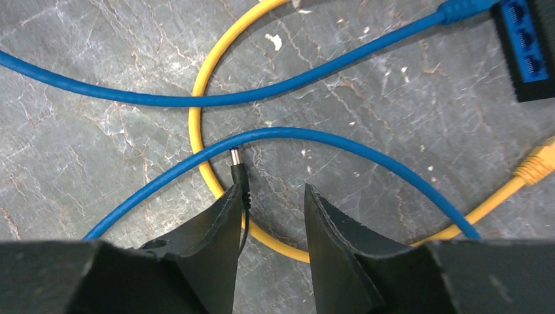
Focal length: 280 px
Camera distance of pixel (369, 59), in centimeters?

16.2 cm.

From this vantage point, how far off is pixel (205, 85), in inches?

6.2 in.

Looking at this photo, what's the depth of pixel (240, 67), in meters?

0.160 m.

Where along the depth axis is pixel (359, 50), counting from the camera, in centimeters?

15.5 cm.

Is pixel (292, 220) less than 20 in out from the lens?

Yes.

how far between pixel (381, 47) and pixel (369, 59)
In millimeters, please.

9 mm.

